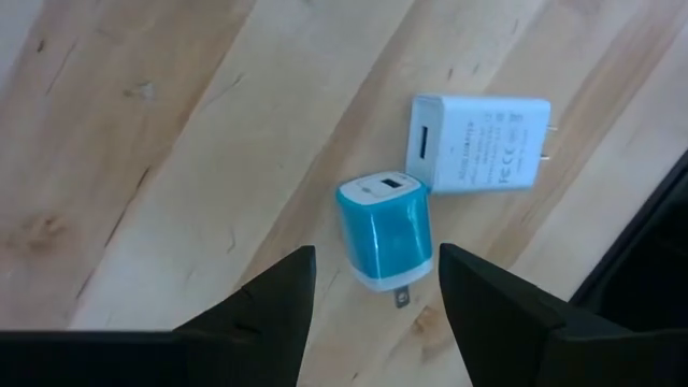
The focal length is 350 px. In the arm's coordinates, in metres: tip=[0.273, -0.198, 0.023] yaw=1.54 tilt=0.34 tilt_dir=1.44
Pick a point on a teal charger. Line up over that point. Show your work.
Teal charger: at (387, 228)
Spot straight below the gripper: (369, 245)
Offset right in the picture: about 0.006 m
Offset up in the picture: about 0.006 m
Picture right, in the arm's axes = (cos(yaw), sin(yaw)) = (cos(1.54), sin(1.54)) = (0.031, 1.000)
Picture up, in the arm's axes = (-sin(yaw), cos(yaw)) = (-1.000, 0.031)
Move = offset right * picture right + offset up * picture up = 0.006 * (0.031, 1.000) + 0.006 * (-1.000, 0.031) = (-0.006, 0.006) m
Goal = tip + move = (0.273, -0.198) + (-0.006, 0.006) = (0.267, -0.192) m
Distance to move = sqrt((-0.006)^2 + 0.006^2) = 0.008 m
Already lined up (within 0.02 m)? 0.008 < 0.02, so yes
